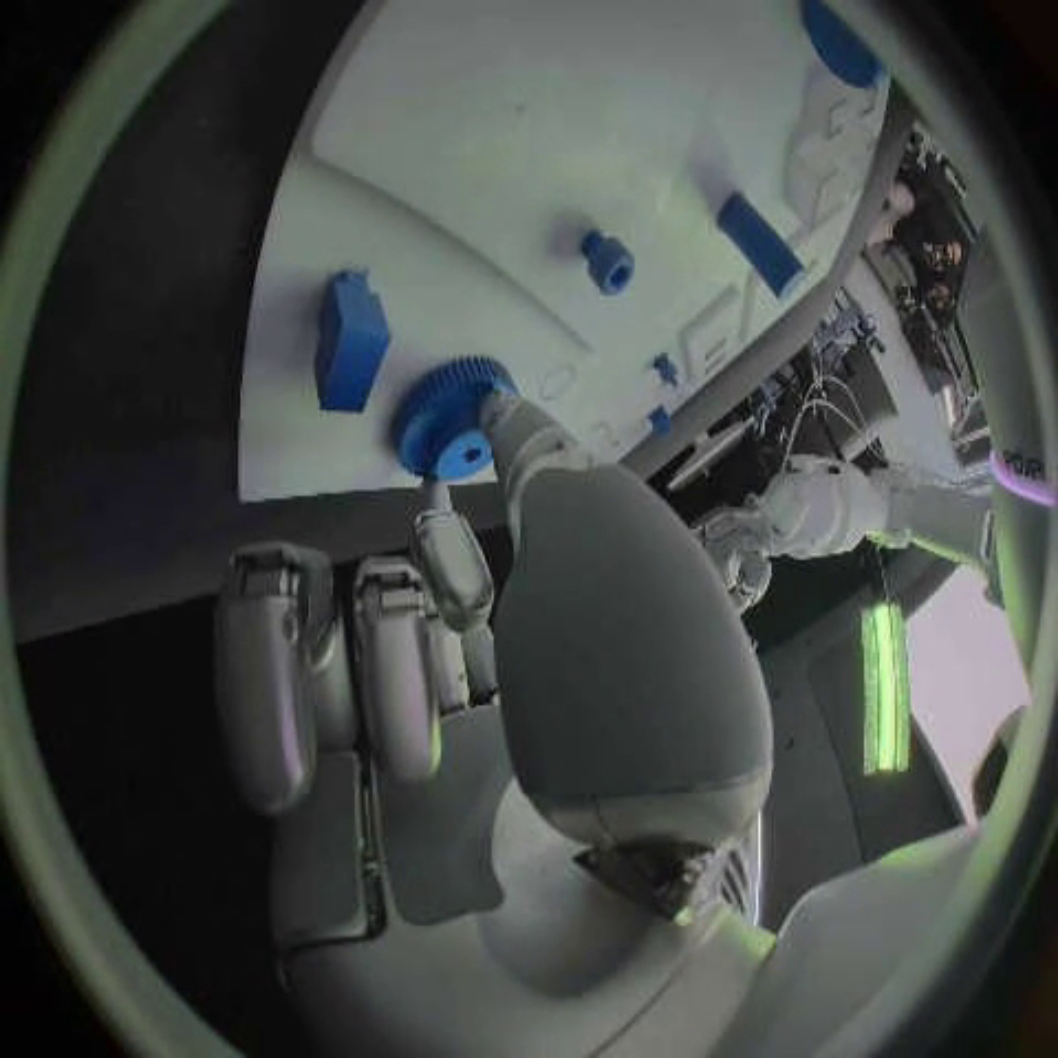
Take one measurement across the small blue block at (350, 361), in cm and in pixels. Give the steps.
Real span: about 3.1 cm
Edges: (346, 410), (359, 274)
Span in the image = sqrt((359 - 346)^2 + (410 - 274)^2) = 137 px
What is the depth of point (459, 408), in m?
0.12
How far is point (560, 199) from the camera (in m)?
0.07
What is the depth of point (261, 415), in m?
0.08
